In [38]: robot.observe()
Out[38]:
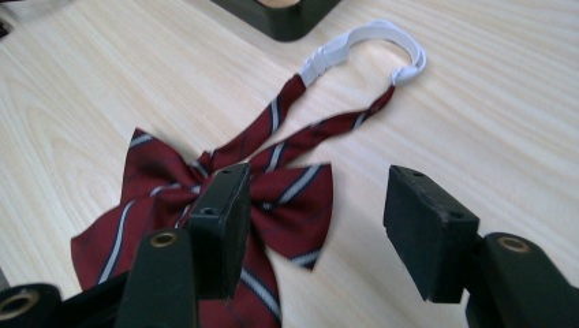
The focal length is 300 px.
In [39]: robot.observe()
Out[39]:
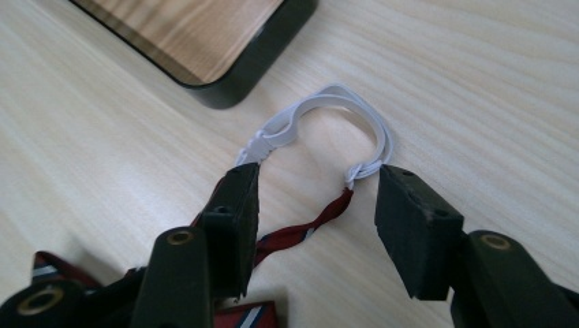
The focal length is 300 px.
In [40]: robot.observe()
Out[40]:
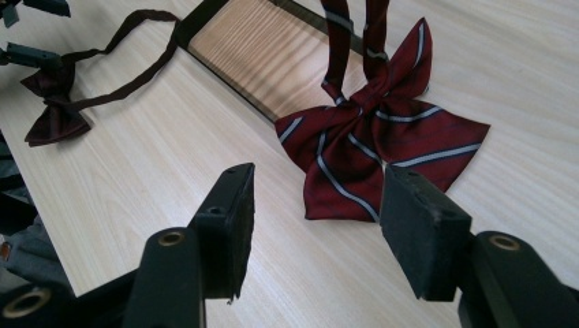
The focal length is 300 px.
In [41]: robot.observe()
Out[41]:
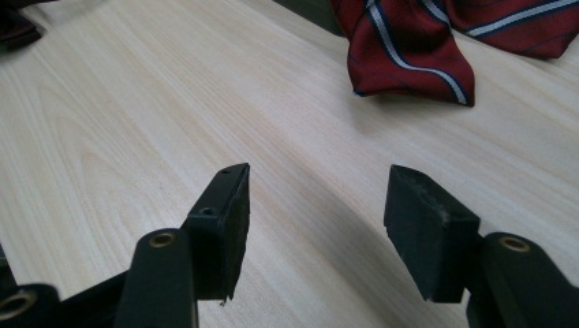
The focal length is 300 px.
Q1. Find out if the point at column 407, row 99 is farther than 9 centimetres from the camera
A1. Yep

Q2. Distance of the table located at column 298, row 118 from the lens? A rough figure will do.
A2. 16 centimetres from the camera.

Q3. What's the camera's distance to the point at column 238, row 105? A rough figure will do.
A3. Estimated at 18 centimetres.

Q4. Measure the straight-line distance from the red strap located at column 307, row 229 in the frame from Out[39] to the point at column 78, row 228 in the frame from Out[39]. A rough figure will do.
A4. I get 13 centimetres.

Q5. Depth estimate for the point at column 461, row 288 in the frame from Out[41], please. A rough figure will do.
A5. I'd estimate 7 centimetres.

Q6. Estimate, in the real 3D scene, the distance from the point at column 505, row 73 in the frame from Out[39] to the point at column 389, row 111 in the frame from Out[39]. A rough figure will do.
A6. About 6 centimetres apart.

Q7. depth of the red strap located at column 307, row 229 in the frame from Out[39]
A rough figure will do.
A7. 15 centimetres or so.

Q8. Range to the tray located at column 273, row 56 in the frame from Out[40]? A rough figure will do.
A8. Around 28 centimetres.

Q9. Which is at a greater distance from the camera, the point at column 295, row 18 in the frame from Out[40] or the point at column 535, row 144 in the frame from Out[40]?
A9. The point at column 295, row 18 in the frame from Out[40], I'd say.

